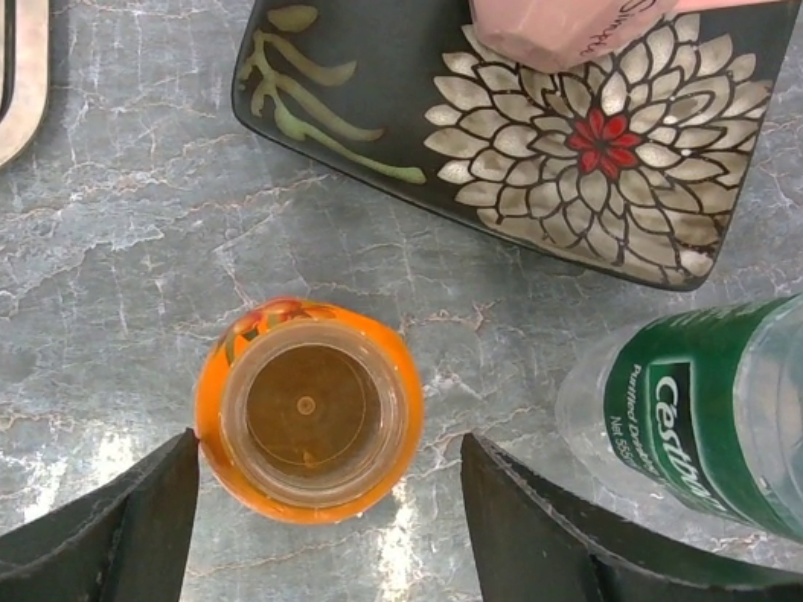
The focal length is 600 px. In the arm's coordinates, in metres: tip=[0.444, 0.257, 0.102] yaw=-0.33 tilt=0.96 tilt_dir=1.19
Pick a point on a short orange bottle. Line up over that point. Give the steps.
Short orange bottle: pixel (308, 392)
Where the gripper would land: (330, 449)
Offset right in the image ≈ -0.006 m
Offset up in the image ≈ 0.014 m
Image right, in the arm's axes = (cos(yaw), sin(yaw)) = (cos(-0.33), sin(-0.33)) = (0.946, -0.324)
Image up, in the arm's axes = (-sin(yaw), cos(yaw)) = (0.324, 0.946)
Move = offset right × image right + offset up × image up = -0.006 × (0.946, -0.324) + 0.014 × (0.324, 0.946) = (-0.001, 0.015) m
Target = tip + move = (0.444, 0.257) + (-0.001, 0.015) = (0.443, 0.272) m
Length of the move = √((-0.001)² + 0.015²) = 0.015 m
Lined up before the move (within 0.02 m)? 0.015 < 0.02, so yes
